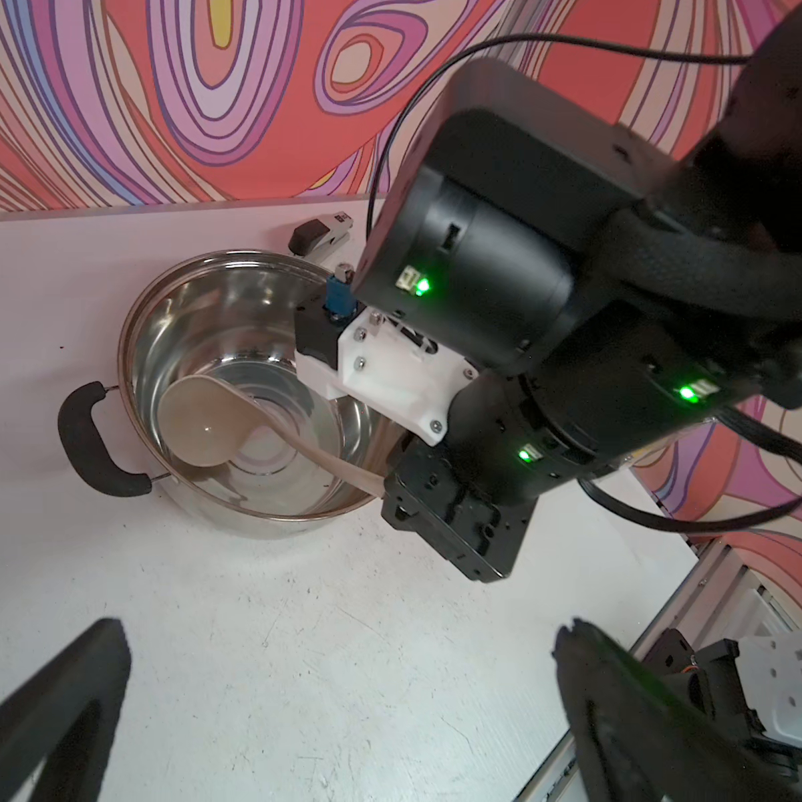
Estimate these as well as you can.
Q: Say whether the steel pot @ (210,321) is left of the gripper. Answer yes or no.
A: Yes
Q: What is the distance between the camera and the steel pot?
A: 445 millimeters
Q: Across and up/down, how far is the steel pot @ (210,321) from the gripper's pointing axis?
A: Left 133 millimeters; down 53 millimeters
